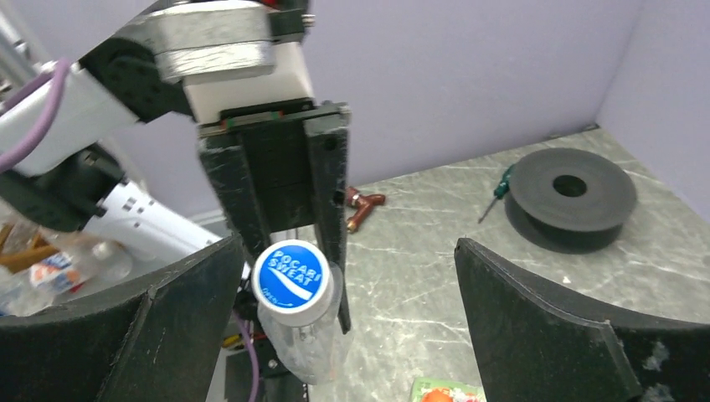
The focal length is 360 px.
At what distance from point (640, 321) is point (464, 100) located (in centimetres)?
71.3

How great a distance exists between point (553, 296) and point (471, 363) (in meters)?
0.499

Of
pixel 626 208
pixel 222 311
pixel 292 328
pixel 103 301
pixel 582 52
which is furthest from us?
pixel 582 52

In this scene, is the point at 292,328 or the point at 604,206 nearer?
the point at 292,328

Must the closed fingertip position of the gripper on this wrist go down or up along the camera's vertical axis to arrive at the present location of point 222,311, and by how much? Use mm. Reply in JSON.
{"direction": "down", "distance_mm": 21}

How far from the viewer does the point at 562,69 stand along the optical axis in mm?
719

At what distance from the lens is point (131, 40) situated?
0.229m

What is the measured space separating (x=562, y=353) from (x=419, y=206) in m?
0.672

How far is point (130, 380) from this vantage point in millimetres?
78

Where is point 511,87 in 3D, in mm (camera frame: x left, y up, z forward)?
(-301, 224, 725)

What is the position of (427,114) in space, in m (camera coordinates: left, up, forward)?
(-0.132, 0.171, 0.730)

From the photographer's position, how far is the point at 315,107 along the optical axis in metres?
0.197

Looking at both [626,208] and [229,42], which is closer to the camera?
[229,42]

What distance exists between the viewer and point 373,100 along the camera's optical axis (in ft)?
2.259

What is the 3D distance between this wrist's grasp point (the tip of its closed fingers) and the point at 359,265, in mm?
525

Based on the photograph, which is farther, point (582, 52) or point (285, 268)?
point (582, 52)

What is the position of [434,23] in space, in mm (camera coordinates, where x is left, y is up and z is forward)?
(-124, 298, 611)

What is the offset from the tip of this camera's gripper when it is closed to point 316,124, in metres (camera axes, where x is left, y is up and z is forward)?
(0.017, 0.057, 0.036)

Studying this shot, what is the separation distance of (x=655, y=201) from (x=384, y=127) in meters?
0.518

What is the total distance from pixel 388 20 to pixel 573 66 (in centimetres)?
40.1

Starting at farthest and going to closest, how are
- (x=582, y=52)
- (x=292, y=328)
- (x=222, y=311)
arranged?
1. (x=582, y=52)
2. (x=292, y=328)
3. (x=222, y=311)

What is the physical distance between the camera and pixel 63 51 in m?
0.546

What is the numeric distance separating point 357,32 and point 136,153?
1.504ft

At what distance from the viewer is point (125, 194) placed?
423mm

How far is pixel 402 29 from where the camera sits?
60.8 centimetres

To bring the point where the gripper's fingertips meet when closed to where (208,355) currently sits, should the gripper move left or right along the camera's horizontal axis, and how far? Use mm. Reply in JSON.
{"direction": "left", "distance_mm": 44}

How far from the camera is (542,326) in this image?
7.6 cm
